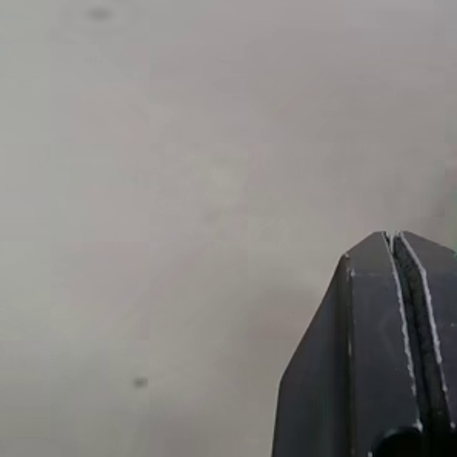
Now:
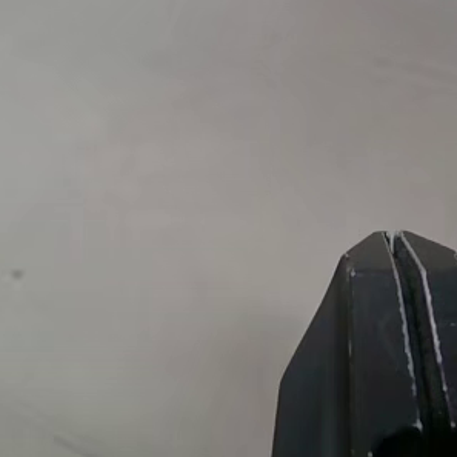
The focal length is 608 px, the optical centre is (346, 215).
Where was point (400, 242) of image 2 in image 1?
on the gripper
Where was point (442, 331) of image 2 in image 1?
on the gripper
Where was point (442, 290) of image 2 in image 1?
on the gripper
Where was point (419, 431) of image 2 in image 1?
on the gripper
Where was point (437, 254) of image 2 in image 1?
on the gripper
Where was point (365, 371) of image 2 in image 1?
on the gripper
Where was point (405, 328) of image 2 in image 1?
on the gripper
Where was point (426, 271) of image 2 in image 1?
on the gripper
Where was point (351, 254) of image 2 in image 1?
on the gripper
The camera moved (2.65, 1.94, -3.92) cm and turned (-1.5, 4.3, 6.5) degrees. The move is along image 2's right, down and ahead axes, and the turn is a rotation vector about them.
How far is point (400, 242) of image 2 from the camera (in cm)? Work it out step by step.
In image 1: it moves with the camera, so can't triangulate
Depth by eye ≈ 8.4 cm
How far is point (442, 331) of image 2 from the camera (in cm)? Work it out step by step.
In image 1: it moves with the camera, so can't triangulate
Depth by eye ≈ 6.7 cm
